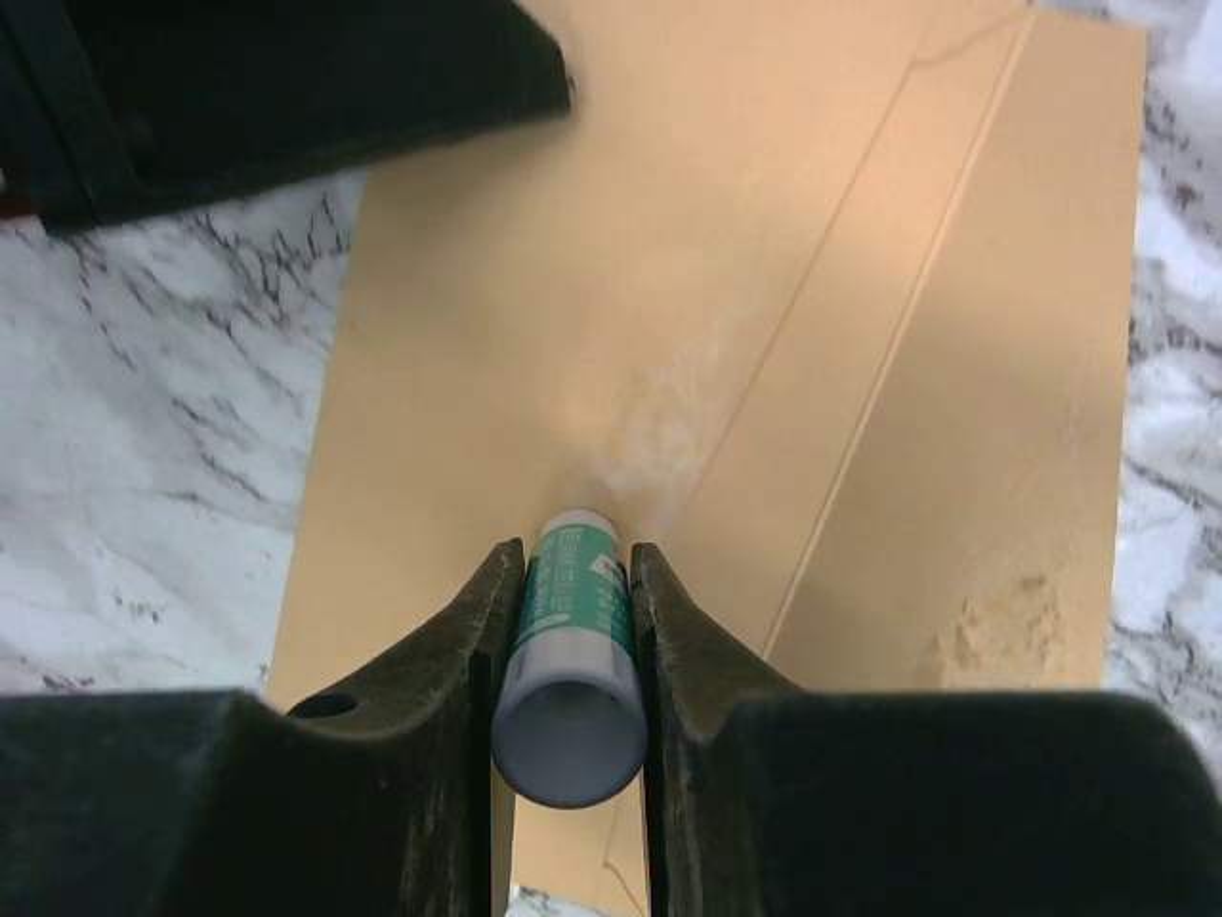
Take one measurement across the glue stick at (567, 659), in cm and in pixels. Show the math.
Real size ≈ 1.6 cm
Endpoints: (510, 659), (632, 659)
Size in the image = 632 - 510 = 122 px
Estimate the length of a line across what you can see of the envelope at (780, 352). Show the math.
Real size ≈ 16.1 cm
Endpoints: (333, 352), (1123, 352)
Size in the image = 1123 - 333 = 790 px
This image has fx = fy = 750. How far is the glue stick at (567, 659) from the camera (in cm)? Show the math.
Distance = focal length · real size / size in the image = 750 · 1.6 / 122 = 9.8 cm
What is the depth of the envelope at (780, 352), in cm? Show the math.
Distance = focal length · real size / size in the image = 750 · 16.1 / 790 = 15.3 cm
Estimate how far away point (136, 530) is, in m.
0.177
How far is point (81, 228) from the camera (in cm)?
8.4
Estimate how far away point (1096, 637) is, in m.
0.162
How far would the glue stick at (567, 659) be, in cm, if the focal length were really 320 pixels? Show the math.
Distance = focal length · real size / size in the image = 320 · 1.6 / 122 = 4.2 cm
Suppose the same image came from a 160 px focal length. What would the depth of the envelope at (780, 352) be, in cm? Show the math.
Distance = focal length · real size / size in the image = 160 · 16.1 / 790 = 3.3 cm
